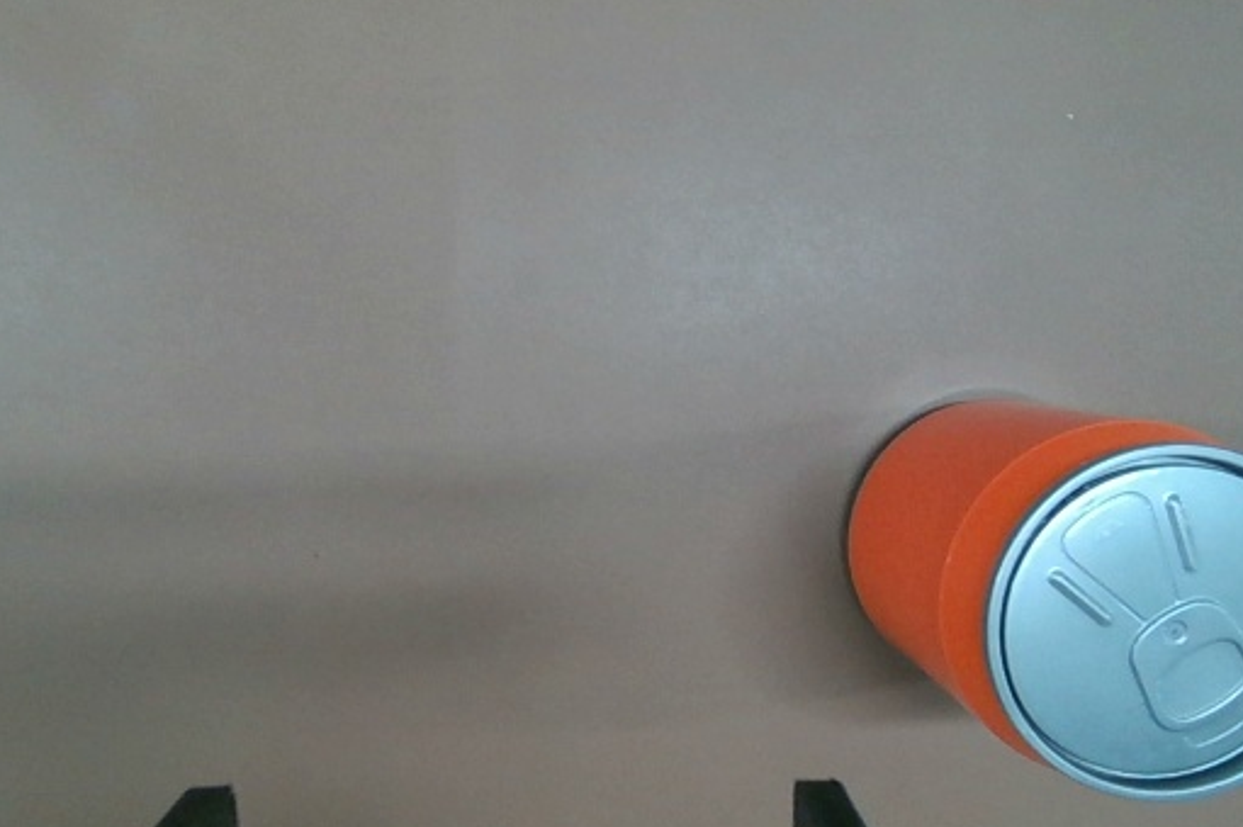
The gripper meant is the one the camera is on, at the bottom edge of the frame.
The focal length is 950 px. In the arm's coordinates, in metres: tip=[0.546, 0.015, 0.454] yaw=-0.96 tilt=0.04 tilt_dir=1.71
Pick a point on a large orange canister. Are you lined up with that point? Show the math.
Large orange canister: at (1117, 584)
Going straight down, the gripper lands at: (581, 476)
Error right in the picture ≈ 0.249 m
Error up in the picture ≈ -0.029 m
Picture right, in the arm's axes = (cos(yaw), sin(yaw)) = (cos(-0.96), sin(-0.96)) = (0.574, -0.819)
Picture up, in the arm's axes = (-sin(yaw), cos(yaw)) = (0.819, 0.574)
Move = error right · picture right + error up · picture up = 0.249 · (0.574, -0.819) + (-0.029) · (0.819, 0.574) = (0.119, -0.221) m
Goal = tip + move = (0.546, 0.015) + (0.119, -0.221) = (0.665, -0.206) m
Length of the move = √(0.119² + (-0.221)²) = 0.251 m
Lined up (within 0.02 m)? 0.251 ≥ 0.02, so no
